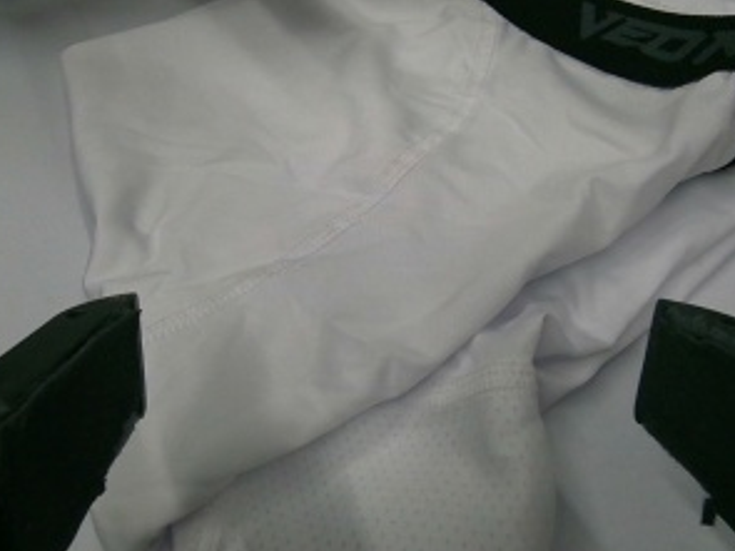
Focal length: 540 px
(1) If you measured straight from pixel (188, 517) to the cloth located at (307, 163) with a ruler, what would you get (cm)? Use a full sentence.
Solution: The vector from pixel (188, 517) to the cloth located at (307, 163) has a length of 11.5 cm.
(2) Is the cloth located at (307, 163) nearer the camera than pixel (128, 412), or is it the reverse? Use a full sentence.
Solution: Of the cloth located at (307, 163) and pixel (128, 412), nearest the camera position is pixel (128, 412).
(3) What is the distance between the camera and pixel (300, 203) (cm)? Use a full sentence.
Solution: The distance between the camera and pixel (300, 203) comes out to 17.4 cm.
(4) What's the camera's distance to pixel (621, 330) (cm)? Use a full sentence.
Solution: Measured from the camera, pixel (621, 330) is 14.0 cm away.
